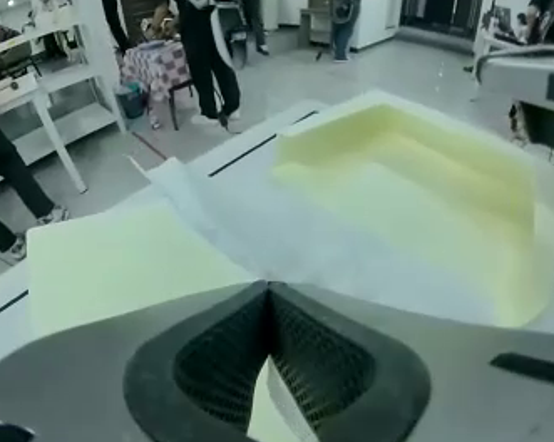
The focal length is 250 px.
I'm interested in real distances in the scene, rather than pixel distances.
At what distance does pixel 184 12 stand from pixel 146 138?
1.01m

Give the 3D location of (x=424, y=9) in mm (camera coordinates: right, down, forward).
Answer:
(3885, -5089, 4463)

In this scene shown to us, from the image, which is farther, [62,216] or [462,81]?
[462,81]

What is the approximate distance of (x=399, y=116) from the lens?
34.6 cm

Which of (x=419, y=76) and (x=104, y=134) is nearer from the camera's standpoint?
(x=104, y=134)

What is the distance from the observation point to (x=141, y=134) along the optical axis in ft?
5.96

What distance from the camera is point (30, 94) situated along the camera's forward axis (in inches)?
33.53

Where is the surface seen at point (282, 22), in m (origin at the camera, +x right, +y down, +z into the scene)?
(0.139, -3.642, 3.763)

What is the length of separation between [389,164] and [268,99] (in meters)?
2.27

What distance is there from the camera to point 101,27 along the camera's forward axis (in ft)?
4.57

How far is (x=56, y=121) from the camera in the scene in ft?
5.58

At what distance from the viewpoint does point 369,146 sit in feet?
1.21

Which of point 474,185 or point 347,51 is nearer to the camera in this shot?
point 474,185

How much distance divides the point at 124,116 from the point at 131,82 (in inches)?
12.94

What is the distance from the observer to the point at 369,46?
386.5cm

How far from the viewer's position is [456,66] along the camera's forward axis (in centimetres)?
330.6

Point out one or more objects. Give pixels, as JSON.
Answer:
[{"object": "sheet", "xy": [273, 216]}]

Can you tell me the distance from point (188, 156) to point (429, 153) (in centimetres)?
158.9
